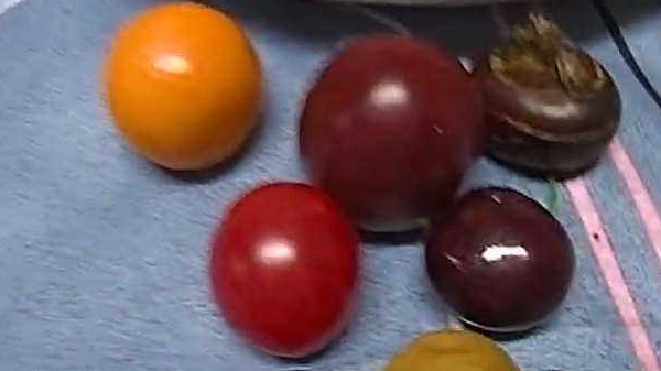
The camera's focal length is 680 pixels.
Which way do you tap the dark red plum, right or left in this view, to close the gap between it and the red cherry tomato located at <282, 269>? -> Left.
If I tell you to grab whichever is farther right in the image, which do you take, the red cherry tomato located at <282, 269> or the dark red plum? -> The dark red plum.
